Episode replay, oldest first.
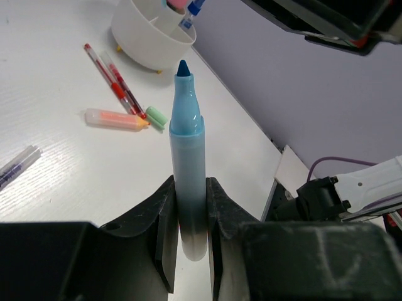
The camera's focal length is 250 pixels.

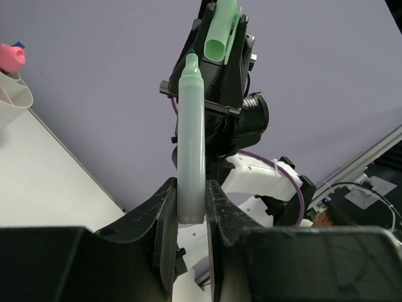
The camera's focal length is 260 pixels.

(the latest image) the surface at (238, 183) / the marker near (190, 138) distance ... 29.2 cm
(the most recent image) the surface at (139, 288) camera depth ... 5.3 cm
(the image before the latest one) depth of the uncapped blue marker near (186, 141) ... 9.6 cm
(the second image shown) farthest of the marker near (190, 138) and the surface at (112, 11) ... The surface at (112, 11)
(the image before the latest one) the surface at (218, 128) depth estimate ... 56.4 cm
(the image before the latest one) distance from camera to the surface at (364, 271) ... 3.1 cm
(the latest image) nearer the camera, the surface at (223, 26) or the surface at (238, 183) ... The surface at (223, 26)
